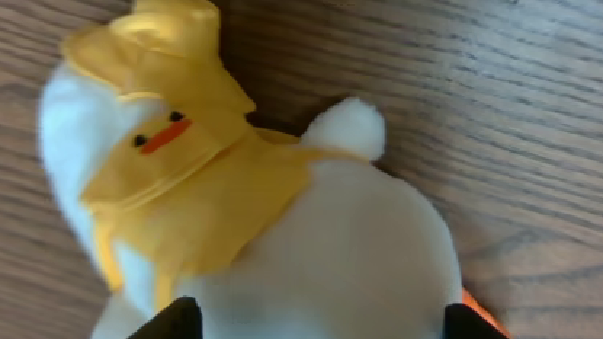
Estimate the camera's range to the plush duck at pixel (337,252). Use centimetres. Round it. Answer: approx. 10 cm
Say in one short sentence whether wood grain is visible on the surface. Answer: Yes, wood grain is visible on the surface.
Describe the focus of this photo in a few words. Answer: Soft and somewhat blurry.
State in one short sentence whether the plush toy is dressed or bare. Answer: The plush toy is dressed in a yellow outfit.
